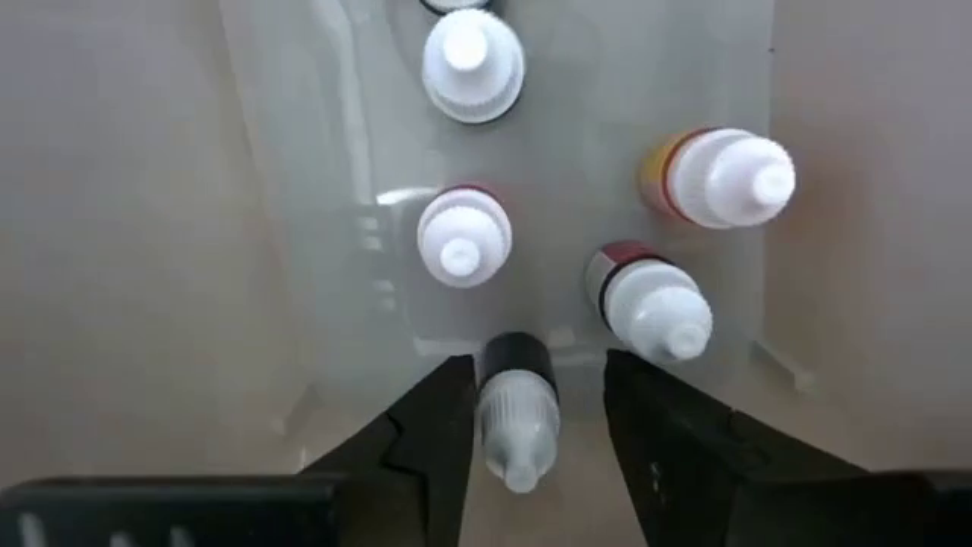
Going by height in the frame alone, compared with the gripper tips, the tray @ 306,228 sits higher.
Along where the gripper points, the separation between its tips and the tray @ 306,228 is 2.7 cm.
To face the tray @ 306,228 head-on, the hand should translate 5.8 cm left and 2.4 cm up.
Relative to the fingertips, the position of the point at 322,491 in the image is lower.
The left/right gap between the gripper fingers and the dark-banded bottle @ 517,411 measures 0.5 cm left.
